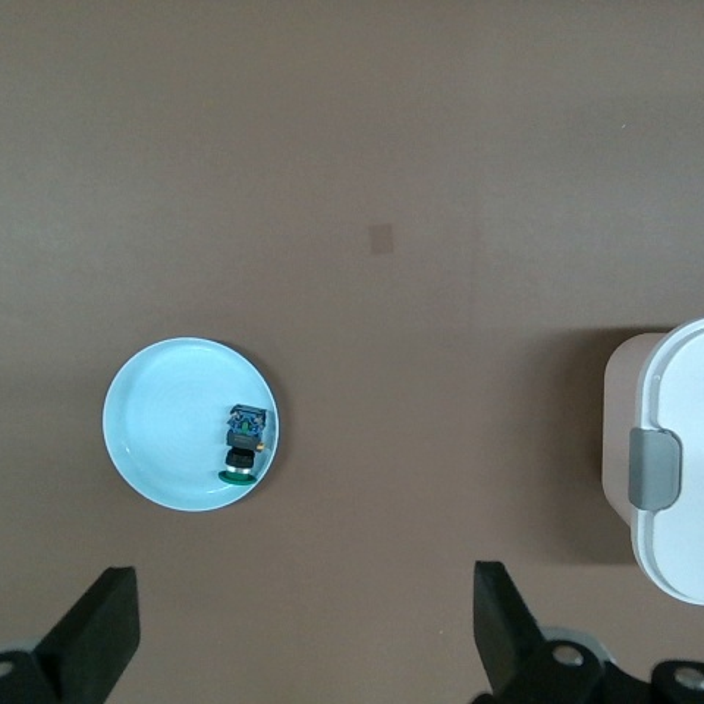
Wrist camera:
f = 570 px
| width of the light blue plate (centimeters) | 18 |
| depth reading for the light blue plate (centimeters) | 61 |
